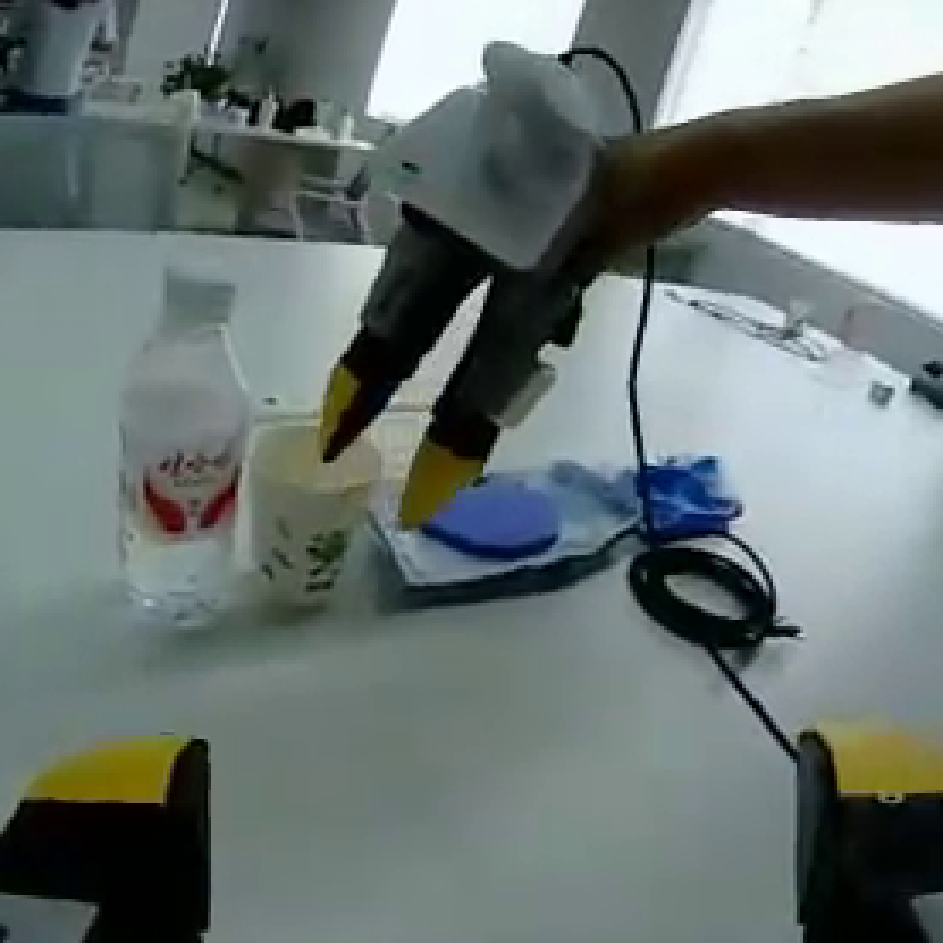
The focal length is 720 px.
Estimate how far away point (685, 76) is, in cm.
281.7
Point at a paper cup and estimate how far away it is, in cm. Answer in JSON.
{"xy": [304, 502], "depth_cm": 33.4}
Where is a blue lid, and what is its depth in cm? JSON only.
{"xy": [502, 519], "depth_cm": 49.0}
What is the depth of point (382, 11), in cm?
433.4
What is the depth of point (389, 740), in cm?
30.5
